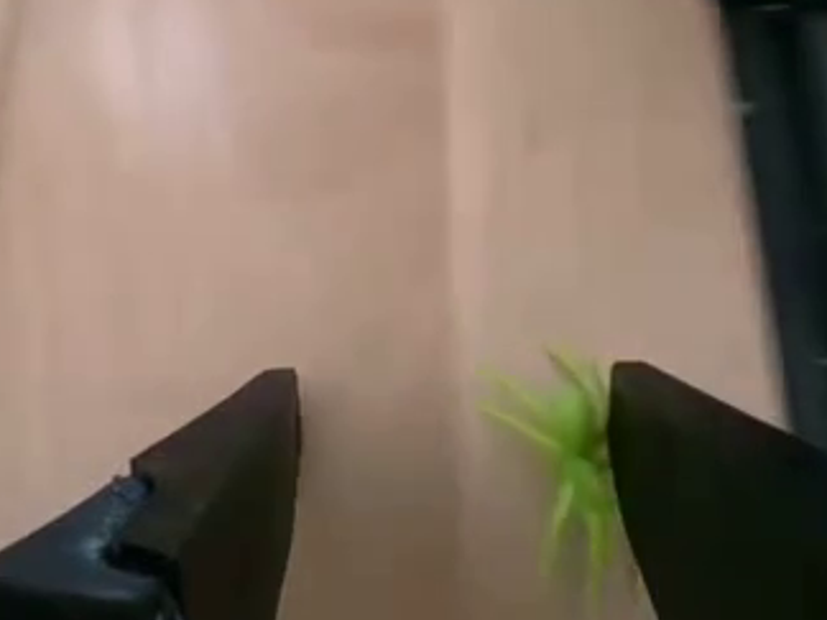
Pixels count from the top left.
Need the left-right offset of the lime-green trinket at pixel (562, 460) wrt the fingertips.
0.016 m right
